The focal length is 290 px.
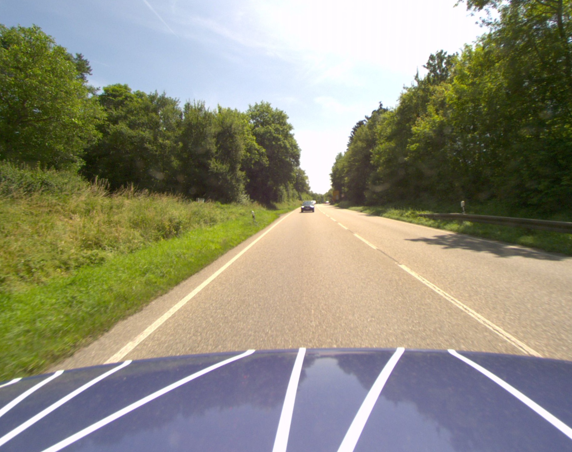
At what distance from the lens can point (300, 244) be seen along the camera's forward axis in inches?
422

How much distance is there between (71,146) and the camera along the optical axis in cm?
2044

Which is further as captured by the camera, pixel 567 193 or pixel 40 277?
pixel 567 193

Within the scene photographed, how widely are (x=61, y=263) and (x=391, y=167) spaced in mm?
30178

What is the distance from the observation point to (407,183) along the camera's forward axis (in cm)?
2962

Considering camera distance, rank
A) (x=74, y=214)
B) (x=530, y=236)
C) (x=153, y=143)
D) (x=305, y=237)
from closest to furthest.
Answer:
(x=530, y=236) < (x=74, y=214) < (x=305, y=237) < (x=153, y=143)

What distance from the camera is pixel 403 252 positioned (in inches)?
340

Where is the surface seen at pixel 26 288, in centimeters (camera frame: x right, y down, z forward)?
(-508, 120, 617)

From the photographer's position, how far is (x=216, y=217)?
17.9 meters

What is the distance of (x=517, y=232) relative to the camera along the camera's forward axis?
9459 millimetres

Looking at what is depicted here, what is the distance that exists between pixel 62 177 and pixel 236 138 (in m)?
18.3

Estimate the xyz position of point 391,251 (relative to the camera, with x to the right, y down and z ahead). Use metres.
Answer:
(3.24, 0.76, 8.81)

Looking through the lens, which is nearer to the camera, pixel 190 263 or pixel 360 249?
pixel 190 263

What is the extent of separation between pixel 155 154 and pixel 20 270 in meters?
23.0

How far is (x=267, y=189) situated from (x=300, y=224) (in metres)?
32.1

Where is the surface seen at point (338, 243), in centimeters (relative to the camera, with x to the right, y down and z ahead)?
(198, 61, 1077)

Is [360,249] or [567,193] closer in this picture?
[360,249]

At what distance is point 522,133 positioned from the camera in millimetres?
12756

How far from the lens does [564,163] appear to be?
34.8 feet

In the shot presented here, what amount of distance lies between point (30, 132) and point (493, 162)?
29.7 m

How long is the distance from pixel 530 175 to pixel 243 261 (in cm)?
1303

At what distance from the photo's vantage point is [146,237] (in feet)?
35.9

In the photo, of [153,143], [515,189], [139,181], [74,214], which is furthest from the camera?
[139,181]
